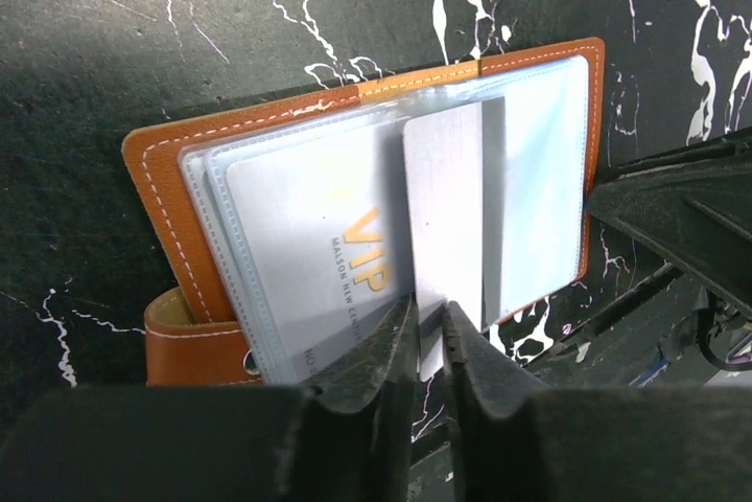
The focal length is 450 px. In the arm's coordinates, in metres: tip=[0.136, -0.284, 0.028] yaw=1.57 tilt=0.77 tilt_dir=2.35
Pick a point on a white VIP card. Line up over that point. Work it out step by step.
White VIP card: at (314, 252)
Where the gripper would land: (426, 308)
Error right in the image ≈ -0.035 m
Error up in the image ≈ 0.026 m
Image right, in the arm's axes = (cos(yaw), sin(yaw)) = (cos(1.57), sin(1.57)) = (0.001, 1.000)
Image up, in the arm's axes = (-sin(yaw), cos(yaw)) = (-1.000, 0.001)
Move = error right · image right + error up · image up = -0.035 · (0.001, 1.000) + 0.026 · (-1.000, 0.001) = (-0.026, -0.035) m
Target = tip + move = (0.136, -0.284) + (-0.026, -0.035) = (0.110, -0.319) m
Distance to move = √((-0.026)² + (-0.035)²) = 0.044 m
Lined up to begin with (within 0.02 m)? 0.044 ≥ 0.02, so no
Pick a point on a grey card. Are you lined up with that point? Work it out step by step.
Grey card: at (443, 200)
Where the gripper would land: (426, 308)
Error right in the image ≈ 0.007 m
Error up in the image ≈ 0.035 m
Image right, in the arm's axes = (cos(yaw), sin(yaw)) = (cos(1.57), sin(1.57)) = (0.001, 1.000)
Image up, in the arm's axes = (-sin(yaw), cos(yaw)) = (-1.000, 0.001)
Move = error right · image right + error up · image up = 0.007 · (0.001, 1.000) + 0.035 · (-1.000, 0.001) = (-0.035, 0.007) m
Target = tip + move = (0.136, -0.284) + (-0.035, 0.007) = (0.101, -0.277) m
Distance to move = √((-0.035)² + 0.007²) = 0.036 m
Lined up (within 0.02 m)? 0.036 ≥ 0.02, so no
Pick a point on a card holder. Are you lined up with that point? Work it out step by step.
Card holder: at (172, 224)
Where the gripper would land: (426, 308)
Error right in the image ≈ -0.067 m
Error up in the image ≈ 0.039 m
Image right, in the arm's axes = (cos(yaw), sin(yaw)) = (cos(1.57), sin(1.57)) = (0.001, 1.000)
Image up, in the arm's axes = (-sin(yaw), cos(yaw)) = (-1.000, 0.001)
Move = error right · image right + error up · image up = -0.067 · (0.001, 1.000) + 0.039 · (-1.000, 0.001) = (-0.039, -0.067) m
Target = tip + move = (0.136, -0.284) + (-0.039, -0.067) = (0.097, -0.351) m
Distance to move = √((-0.039)² + (-0.067)²) = 0.078 m
Lined up (within 0.02 m)? 0.078 ≥ 0.02, so no
